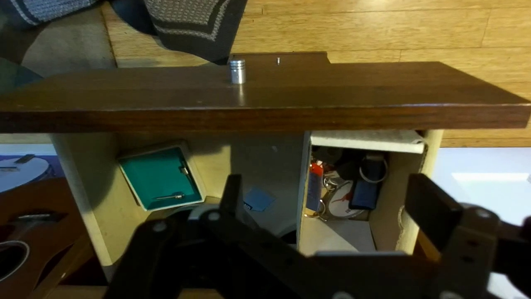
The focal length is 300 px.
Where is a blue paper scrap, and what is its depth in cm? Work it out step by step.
Position in the image: (259, 198)
Edge pixels: (248, 191), (266, 208)
Apparent span = sqrt((266 - 248)^2 + (208 - 191)^2) = 25 px
Physical span: about 2.9 cm
Depth = focal length * physical span / apparent span = 300 * 2.9 / 25 = 34.8 cm
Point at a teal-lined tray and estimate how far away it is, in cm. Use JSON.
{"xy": [161, 176], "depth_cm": 32.8}
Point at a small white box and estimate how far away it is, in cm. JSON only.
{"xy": [366, 141], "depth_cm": 21.7}
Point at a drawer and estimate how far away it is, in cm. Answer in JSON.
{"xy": [89, 224], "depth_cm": 28.2}
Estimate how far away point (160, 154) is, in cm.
31.7
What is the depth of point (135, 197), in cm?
34.8
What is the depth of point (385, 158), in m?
0.307
